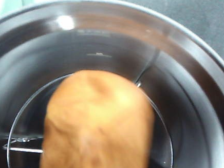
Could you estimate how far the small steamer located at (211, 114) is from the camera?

about 10.7 centimeters

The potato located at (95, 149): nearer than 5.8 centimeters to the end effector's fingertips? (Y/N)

Y

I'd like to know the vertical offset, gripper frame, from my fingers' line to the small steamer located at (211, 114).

up 3.1 centimeters

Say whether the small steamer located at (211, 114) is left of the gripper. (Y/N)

N

